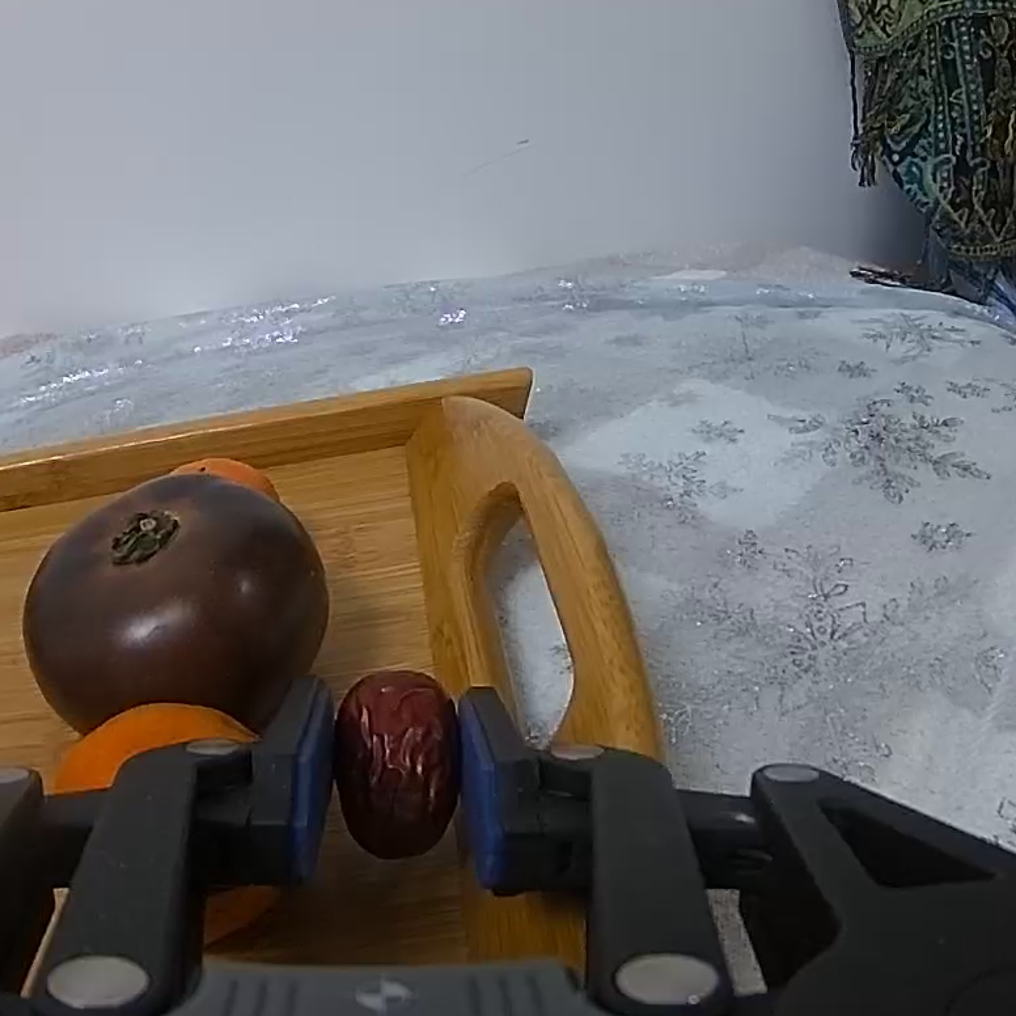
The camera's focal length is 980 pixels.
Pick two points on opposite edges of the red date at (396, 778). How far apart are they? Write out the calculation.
True span ≈ 2.7 cm
Opposite edges: (396, 669), (396, 859)
Span in pixels = 859 - 669 = 190 px
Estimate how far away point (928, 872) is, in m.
0.070
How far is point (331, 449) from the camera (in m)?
0.316
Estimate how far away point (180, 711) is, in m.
0.145
